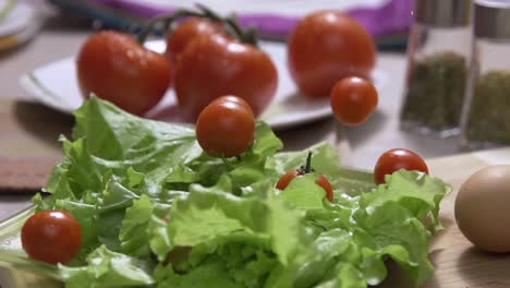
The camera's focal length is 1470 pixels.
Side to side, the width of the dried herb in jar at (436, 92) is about 4.0 cm.
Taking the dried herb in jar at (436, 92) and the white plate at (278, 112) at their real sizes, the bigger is the white plate.
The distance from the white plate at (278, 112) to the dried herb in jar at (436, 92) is 11.4 cm.
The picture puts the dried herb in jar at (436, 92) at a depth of 102.2 cm.
